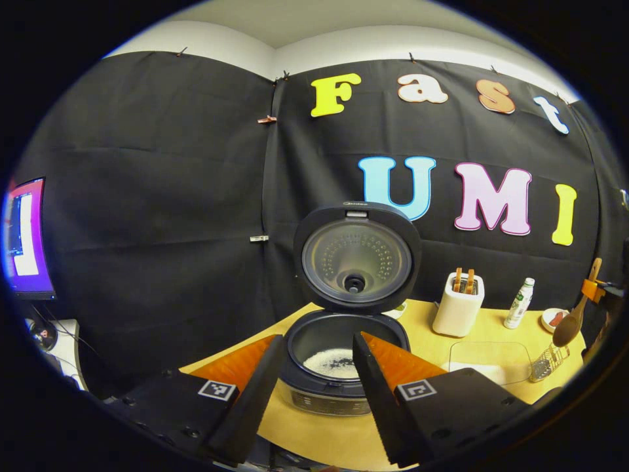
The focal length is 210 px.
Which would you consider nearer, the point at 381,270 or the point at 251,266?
the point at 381,270

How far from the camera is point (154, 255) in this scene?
0.610 metres

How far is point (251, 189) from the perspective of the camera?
3.242ft

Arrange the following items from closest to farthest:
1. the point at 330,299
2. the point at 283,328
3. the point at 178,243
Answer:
the point at 330,299 < the point at 283,328 < the point at 178,243

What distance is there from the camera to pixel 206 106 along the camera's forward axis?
67.7 cm

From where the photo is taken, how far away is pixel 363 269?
0.392 m

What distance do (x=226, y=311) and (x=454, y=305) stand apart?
0.943 meters

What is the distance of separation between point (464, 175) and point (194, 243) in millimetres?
1141

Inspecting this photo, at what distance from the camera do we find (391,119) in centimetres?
75.4

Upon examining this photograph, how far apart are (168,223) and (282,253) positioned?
2.011 feet

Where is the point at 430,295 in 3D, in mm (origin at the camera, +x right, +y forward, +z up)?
(500, 772, -293)

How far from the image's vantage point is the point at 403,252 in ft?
1.095

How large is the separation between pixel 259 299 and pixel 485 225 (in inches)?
45.90

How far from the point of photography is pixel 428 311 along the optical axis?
25.53 inches

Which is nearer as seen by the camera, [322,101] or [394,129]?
[394,129]

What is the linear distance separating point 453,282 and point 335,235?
46.9 centimetres

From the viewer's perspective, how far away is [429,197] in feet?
2.423

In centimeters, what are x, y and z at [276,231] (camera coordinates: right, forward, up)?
(-20.6, 110.8, 2.6)

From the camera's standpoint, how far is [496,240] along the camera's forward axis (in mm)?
607

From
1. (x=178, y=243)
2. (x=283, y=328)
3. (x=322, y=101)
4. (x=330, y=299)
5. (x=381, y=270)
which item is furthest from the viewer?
(x=322, y=101)

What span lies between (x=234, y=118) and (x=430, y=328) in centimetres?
128.0

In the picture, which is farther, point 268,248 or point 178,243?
point 268,248

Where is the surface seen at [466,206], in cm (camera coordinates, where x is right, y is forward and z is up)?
(60.4, 66.4, 13.5)
